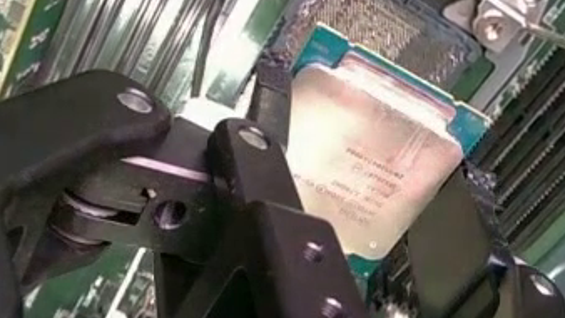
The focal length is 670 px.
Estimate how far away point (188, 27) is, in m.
0.180
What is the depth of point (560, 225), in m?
0.213
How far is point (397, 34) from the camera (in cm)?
17.9
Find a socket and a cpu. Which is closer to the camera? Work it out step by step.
Socket: at (365, 7), depth ≈ 17.6 cm
Cpu: at (368, 181), depth ≈ 15.2 cm
Compare the depths: 15.2 < 17.6
Closer: cpu
